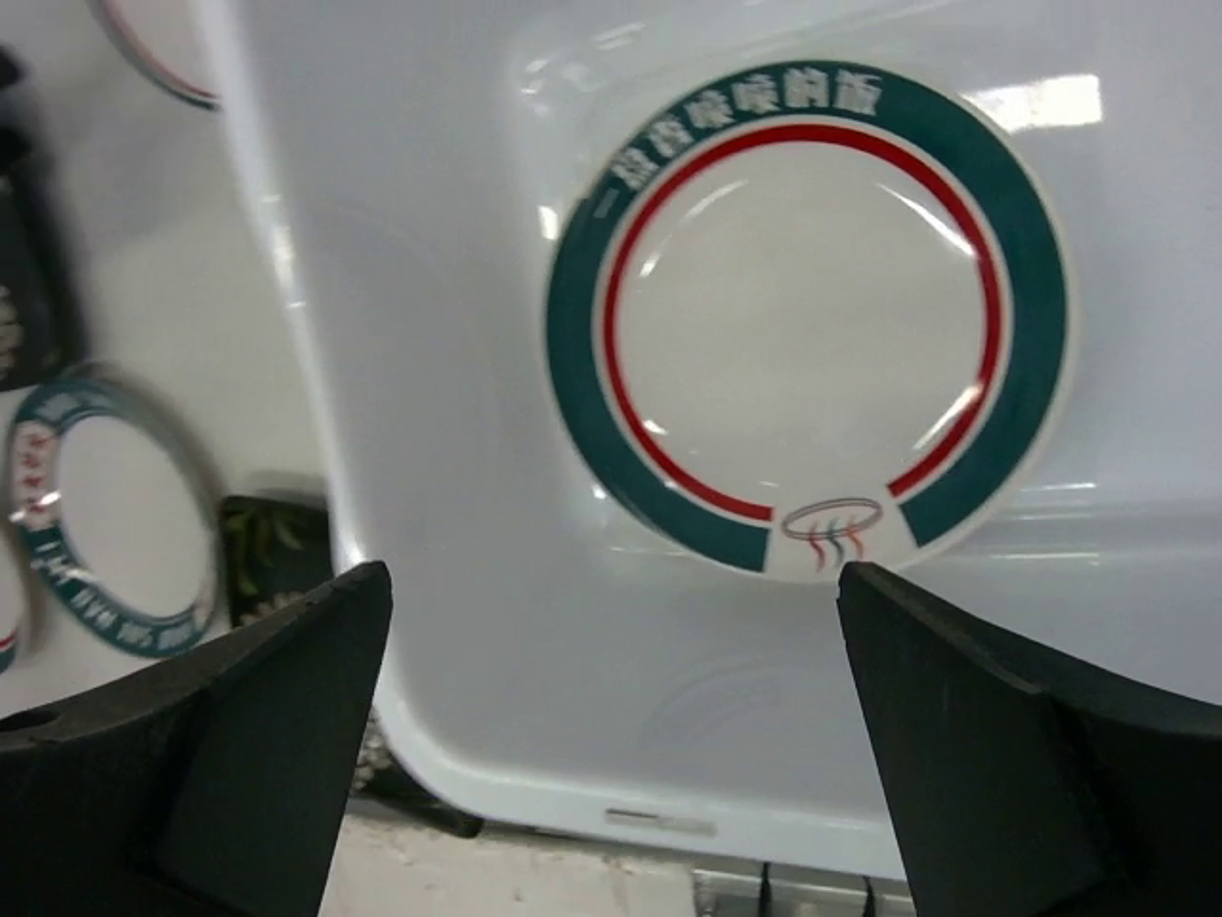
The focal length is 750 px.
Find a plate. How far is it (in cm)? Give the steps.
Pixel: (812, 319)
Edge pixels: (669, 537), (960, 101)
Apparent size = √((960 − 669)² + (537 − 101)²) = 524 px
Physical size ≈ 20.2 cm
Distance = focal length × physical size ÷ apparent size = 750 × 20.2 ÷ 524 = 28.9 cm
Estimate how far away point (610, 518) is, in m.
0.374
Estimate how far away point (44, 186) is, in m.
0.462
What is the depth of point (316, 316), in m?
0.243
